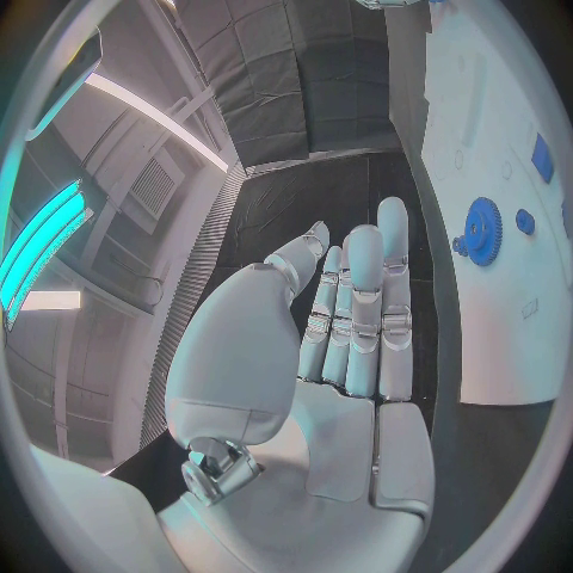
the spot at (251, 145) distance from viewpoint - 45.4 in
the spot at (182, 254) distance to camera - 53.8 in
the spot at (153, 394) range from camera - 37.0 in
